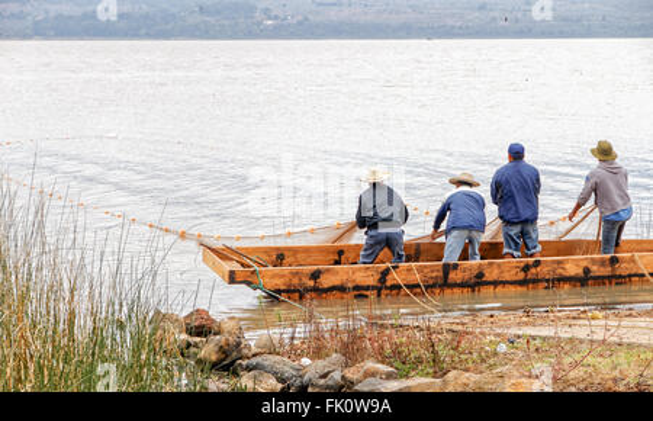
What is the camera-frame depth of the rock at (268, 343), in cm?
1750.0
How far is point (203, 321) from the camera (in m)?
18.281
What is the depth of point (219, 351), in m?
16.234
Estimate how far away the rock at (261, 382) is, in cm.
1500.8
